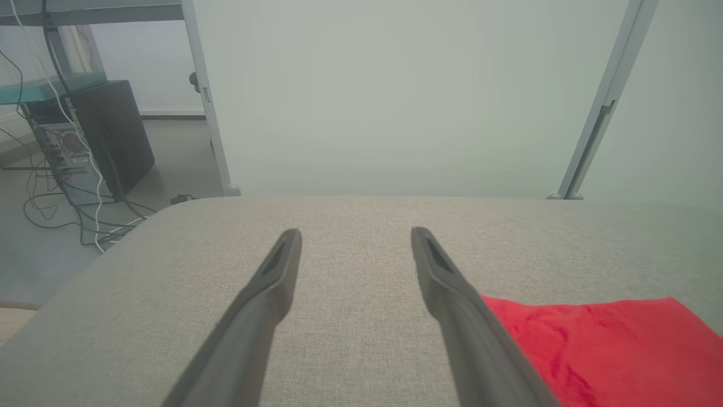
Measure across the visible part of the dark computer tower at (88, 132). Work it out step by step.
Physical span ≈ 45.6 cm
Edges: (75, 91), (111, 200)
Apparent span = √((111 − 75)² + (200 − 91)²) = 115 px
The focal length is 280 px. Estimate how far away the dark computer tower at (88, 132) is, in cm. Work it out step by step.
Depth = focal length × physical span ÷ apparent span = 280 × 45.6 ÷ 115 = 111.0 cm
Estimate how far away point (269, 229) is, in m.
0.379
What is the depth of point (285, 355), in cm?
22.2
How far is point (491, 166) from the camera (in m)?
0.764
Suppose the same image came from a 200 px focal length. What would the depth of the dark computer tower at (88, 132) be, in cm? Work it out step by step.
Depth = focal length × physical span ÷ apparent span = 200 × 45.6 ÷ 115 = 79.3 cm
